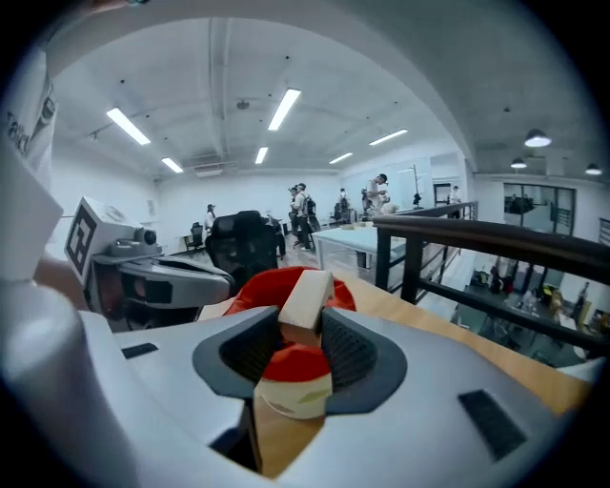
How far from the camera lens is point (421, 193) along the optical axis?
3.41 metres

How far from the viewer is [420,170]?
10.778 feet

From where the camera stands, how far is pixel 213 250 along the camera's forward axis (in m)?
0.91

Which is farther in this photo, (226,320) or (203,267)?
(203,267)

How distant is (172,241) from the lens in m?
4.19

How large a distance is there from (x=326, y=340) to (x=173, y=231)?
617.8cm

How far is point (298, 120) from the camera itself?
10.649 feet

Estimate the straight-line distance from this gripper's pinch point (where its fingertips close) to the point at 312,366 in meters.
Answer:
0.07

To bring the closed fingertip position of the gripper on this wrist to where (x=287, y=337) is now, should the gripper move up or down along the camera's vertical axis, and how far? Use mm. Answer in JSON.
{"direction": "down", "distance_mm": 22}

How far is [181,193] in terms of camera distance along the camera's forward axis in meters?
4.24

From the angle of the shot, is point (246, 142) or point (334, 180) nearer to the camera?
point (246, 142)

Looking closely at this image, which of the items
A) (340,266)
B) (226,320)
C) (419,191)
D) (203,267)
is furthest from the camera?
(419,191)

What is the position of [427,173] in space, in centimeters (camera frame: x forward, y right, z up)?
(315.2, 362.7, 190.3)

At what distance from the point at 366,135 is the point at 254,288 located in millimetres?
5639

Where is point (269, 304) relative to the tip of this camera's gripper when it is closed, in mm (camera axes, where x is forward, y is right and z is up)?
(142, -52, -65)

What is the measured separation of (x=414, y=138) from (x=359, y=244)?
15.116 feet

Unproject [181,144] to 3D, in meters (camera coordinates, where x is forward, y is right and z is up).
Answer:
(2.938, -3.412, 2.728)

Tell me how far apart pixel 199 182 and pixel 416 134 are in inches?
287.99

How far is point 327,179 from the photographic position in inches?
237.44

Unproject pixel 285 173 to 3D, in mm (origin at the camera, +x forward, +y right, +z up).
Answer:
(5651, -659, 2738)

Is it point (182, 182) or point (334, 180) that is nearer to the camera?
point (182, 182)

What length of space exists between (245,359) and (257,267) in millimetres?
1011

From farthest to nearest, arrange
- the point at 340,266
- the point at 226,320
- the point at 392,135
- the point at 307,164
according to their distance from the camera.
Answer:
the point at 307,164 > the point at 392,135 > the point at 340,266 > the point at 226,320

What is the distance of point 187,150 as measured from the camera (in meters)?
3.30

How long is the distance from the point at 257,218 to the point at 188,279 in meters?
0.98

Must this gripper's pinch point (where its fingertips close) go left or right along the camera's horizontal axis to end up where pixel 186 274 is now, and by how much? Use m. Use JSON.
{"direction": "left", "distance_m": 0.091}

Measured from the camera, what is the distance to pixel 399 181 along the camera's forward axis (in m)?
3.92
